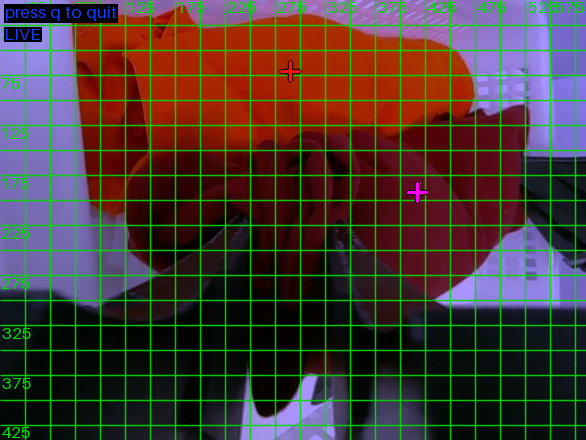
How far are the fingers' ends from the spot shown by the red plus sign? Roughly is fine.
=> About 62 mm.
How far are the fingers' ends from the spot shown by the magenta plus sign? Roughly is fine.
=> About 57 mm.
